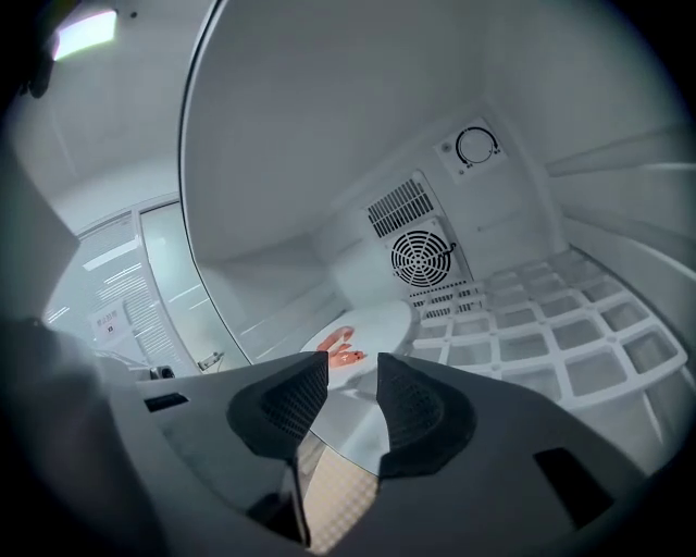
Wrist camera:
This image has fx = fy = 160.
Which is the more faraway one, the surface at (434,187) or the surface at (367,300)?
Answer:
surface at (367,300)
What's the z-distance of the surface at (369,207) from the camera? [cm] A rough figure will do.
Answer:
23
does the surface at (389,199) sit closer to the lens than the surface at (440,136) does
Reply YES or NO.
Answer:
NO
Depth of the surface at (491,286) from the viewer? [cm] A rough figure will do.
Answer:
17
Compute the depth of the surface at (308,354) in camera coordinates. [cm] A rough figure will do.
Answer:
9
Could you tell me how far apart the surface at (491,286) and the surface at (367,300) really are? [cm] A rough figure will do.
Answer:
20
